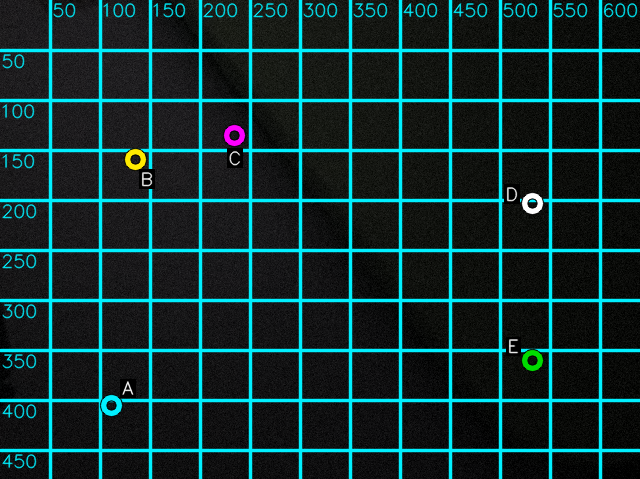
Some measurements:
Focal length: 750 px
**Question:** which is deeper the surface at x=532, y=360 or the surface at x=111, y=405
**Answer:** The surface at x=532, y=360 is further.

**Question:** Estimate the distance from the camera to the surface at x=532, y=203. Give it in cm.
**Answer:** Somewhere near 23.9 cm.

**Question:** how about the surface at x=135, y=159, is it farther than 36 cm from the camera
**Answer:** Nope

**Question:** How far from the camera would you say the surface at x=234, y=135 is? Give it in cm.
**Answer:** 22.6 cm or so.

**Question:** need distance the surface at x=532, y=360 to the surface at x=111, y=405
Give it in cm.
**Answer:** Looks like 11.5 cm.

